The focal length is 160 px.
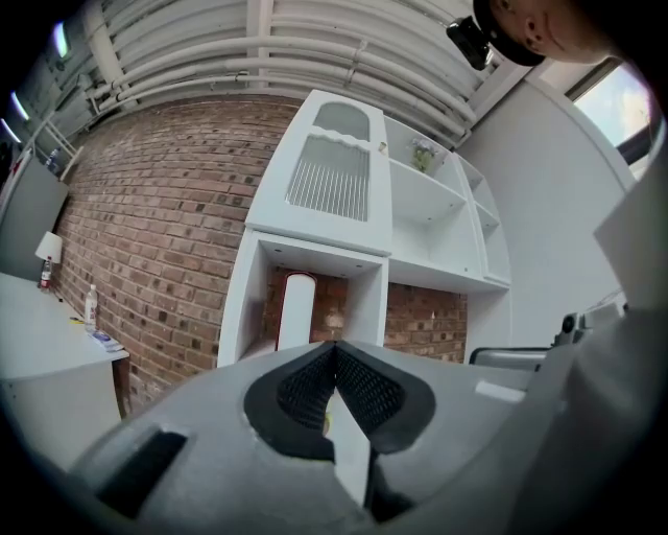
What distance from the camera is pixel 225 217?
567mm

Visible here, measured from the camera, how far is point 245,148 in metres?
0.661

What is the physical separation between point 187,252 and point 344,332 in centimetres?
67.6

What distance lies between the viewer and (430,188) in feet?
1.621

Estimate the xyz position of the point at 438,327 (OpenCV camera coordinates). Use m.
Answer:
(0.529, 0.325, 0.680)

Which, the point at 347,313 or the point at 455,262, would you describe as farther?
the point at 455,262

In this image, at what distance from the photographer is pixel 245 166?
638mm

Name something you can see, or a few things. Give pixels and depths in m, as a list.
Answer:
- red cover (294, 310): 0.230 m

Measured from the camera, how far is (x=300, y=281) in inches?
9.56

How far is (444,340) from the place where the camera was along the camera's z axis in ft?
2.205

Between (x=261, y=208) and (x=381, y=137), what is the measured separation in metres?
0.453

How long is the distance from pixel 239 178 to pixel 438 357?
1.314 metres

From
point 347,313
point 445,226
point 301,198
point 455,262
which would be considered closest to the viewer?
point 301,198

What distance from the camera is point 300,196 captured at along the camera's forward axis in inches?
12.17

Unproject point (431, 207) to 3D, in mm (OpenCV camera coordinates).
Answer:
(415, -240, 590)

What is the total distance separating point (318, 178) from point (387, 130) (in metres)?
0.533

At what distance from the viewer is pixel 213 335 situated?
0.461 m

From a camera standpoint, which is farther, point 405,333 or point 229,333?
point 405,333
